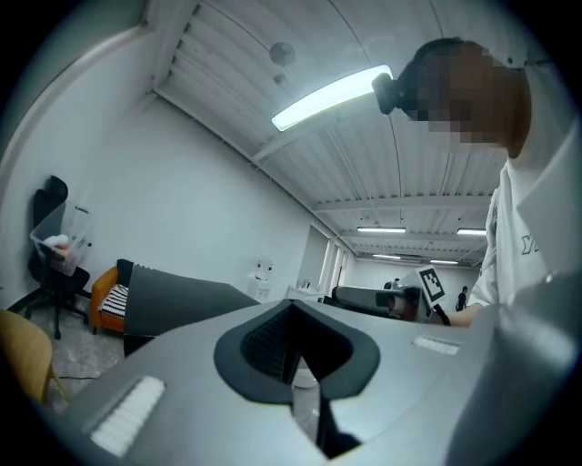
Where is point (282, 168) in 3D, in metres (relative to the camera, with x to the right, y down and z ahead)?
(-0.170, -1.208, 2.434)

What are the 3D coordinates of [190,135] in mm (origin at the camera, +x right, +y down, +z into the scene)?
(-1422, -1386, 1435)

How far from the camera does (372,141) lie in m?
1.384

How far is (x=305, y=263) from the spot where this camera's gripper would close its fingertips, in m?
3.474

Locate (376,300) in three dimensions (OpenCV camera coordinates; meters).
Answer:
(0.120, 0.095, 0.164)

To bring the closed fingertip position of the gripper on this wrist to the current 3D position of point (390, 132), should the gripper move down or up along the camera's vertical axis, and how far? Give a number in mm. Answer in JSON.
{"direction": "up", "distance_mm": 1216}

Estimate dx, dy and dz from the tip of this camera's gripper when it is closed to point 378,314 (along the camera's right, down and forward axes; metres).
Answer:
(0.117, 0.063, 0.051)

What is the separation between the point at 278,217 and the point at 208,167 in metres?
1.537

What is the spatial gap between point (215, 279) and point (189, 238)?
0.703 m

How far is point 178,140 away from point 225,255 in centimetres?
178.2

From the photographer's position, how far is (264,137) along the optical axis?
71.56 inches

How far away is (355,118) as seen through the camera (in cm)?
118.6

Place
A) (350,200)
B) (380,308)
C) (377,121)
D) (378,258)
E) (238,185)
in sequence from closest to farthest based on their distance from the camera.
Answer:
(380,308), (377,121), (238,185), (350,200), (378,258)

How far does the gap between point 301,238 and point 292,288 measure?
1184 millimetres

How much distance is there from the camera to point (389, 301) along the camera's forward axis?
0.516 feet

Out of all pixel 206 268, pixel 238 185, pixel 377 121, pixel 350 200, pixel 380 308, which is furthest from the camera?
pixel 350 200

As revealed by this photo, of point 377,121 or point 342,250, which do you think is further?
point 342,250

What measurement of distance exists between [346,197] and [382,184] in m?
0.847

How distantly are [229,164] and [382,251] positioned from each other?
5193 millimetres

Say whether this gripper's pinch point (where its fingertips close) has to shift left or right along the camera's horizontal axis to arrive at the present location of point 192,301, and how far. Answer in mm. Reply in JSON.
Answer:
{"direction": "left", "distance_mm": 237}

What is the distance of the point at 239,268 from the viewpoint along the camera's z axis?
2.134 m

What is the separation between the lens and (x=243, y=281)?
218.3 centimetres

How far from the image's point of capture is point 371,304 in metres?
0.164

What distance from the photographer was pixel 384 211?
9.000ft

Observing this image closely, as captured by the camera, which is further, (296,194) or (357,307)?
(296,194)

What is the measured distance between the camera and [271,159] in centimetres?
225.9

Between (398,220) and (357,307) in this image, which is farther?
(398,220)
